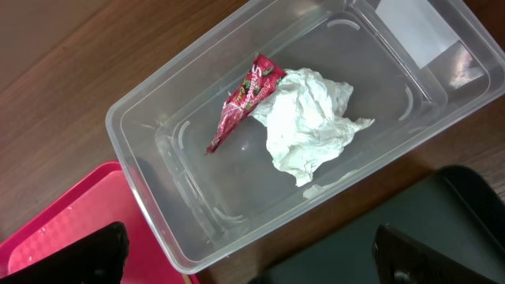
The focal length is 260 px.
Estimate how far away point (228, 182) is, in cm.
32.9
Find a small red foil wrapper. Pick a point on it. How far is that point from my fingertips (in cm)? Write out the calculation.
Where the fingertips would meet: at (249, 235), depth ≈ 9.5 cm
Small red foil wrapper: at (265, 74), depth ≈ 29.5 cm
Ahead = object depth - fingertip depth = 29.5 - 9.5 = 20.0 cm
Right of the fingertips ≈ 1.8 cm
Down from the fingertips ≈ -11.2 cm
Distance = √(ahead² + right² + down²) = √(20.0² + 1.8² + (-11.2)²) = 23.0 cm
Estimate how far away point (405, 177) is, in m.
0.29
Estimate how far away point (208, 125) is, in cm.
34.4
